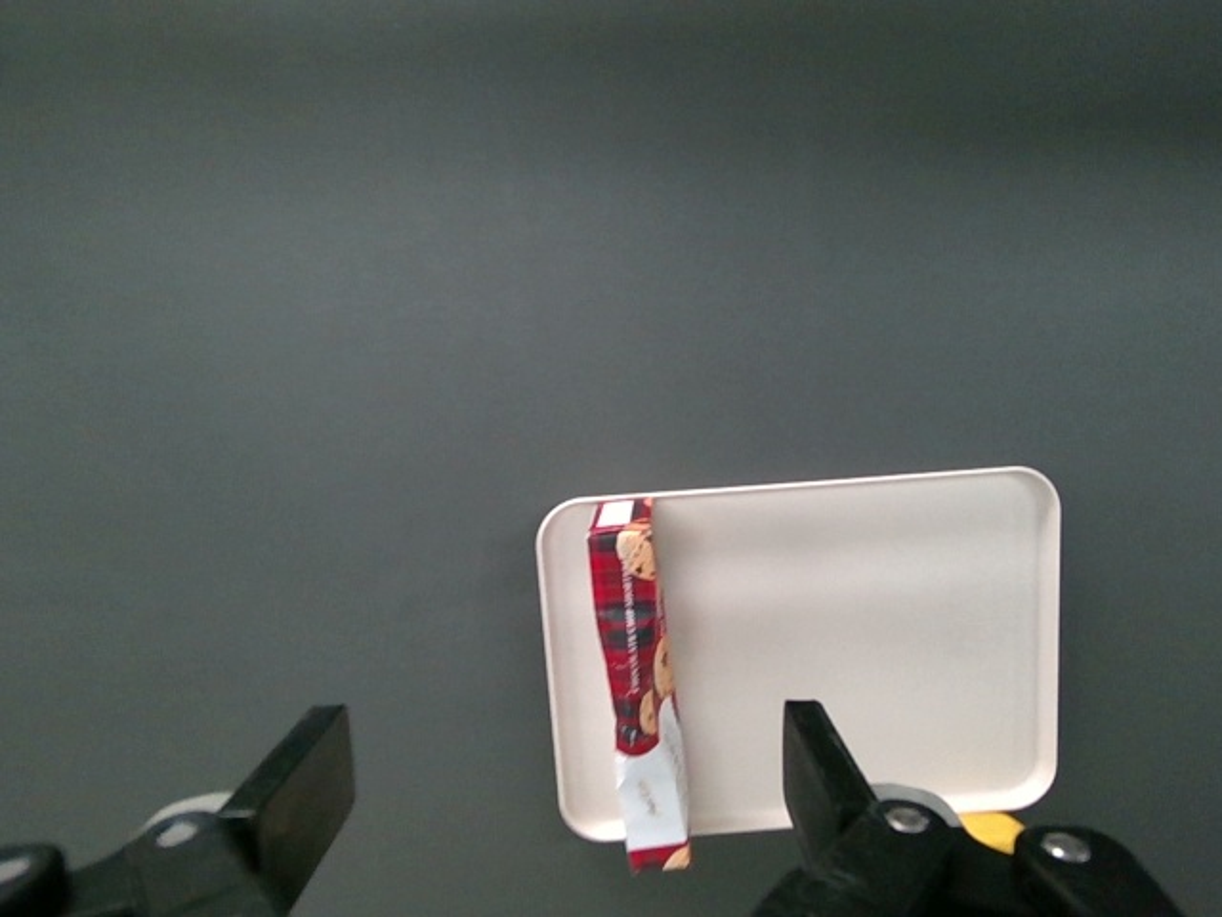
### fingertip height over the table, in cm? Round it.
36

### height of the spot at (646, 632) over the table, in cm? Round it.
6

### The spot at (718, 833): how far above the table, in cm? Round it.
0

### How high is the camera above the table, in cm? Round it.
52

